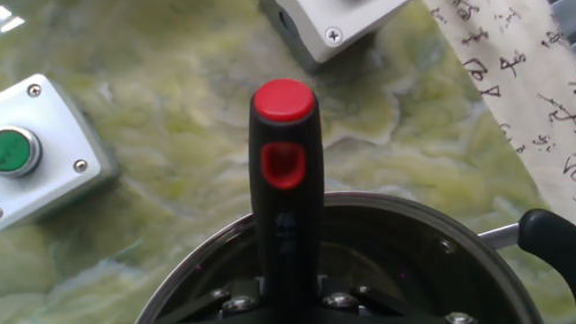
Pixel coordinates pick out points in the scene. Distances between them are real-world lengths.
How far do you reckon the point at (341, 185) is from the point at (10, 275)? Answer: around 0.244m
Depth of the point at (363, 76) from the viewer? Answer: around 0.412m
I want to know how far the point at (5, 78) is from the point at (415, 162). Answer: around 0.312m
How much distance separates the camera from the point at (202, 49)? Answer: around 0.394m
